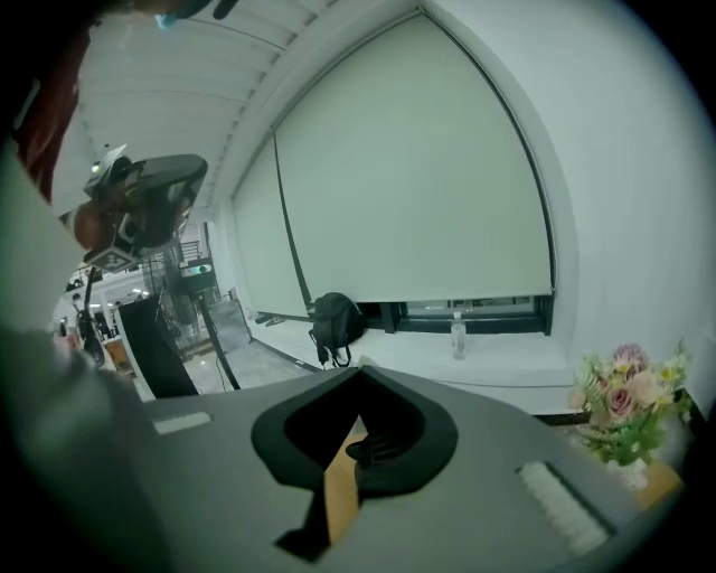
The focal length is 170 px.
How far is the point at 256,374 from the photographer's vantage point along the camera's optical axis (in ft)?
5.358

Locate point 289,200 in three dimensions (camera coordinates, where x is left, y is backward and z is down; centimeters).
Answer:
(65.6, -138.4, -75.2)

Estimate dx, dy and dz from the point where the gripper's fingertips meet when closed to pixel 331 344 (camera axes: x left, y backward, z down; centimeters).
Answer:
(18.3, -93.6, 33.9)

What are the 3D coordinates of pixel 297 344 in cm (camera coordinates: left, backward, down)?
(59.7, -146.5, 56.6)

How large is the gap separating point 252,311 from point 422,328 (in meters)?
2.715

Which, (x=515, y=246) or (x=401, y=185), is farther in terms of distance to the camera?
(x=401, y=185)

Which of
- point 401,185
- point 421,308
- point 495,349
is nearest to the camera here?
point 495,349

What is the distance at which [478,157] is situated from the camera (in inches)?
21.54

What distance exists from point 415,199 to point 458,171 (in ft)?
0.791

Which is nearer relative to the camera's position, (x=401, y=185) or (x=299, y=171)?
(x=401, y=185)

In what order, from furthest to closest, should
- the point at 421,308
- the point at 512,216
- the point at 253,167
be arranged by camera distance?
the point at 253,167 > the point at 421,308 > the point at 512,216

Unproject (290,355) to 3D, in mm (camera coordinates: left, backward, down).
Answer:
(765, -1665, 778)

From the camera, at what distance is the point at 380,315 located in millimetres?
1234

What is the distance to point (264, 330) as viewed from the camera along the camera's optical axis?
77.99 inches

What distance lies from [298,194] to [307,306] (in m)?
1.018

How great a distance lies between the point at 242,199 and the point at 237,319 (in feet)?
6.310

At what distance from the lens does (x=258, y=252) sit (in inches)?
79.35

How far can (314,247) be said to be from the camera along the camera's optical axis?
1306 mm

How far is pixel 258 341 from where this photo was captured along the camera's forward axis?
234.2 cm

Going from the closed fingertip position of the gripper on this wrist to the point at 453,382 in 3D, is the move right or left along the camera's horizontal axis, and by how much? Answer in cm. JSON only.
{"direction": "right", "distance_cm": 43.3}

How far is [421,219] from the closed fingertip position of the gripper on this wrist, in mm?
826

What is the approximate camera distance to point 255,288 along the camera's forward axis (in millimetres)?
2394

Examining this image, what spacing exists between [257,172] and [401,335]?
7.781ft

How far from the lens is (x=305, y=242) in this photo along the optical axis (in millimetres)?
1361

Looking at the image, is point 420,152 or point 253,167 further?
point 253,167

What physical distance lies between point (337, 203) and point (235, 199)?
251.5cm

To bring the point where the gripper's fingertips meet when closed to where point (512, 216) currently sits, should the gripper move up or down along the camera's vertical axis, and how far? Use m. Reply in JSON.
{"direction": "up", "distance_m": 0.332}
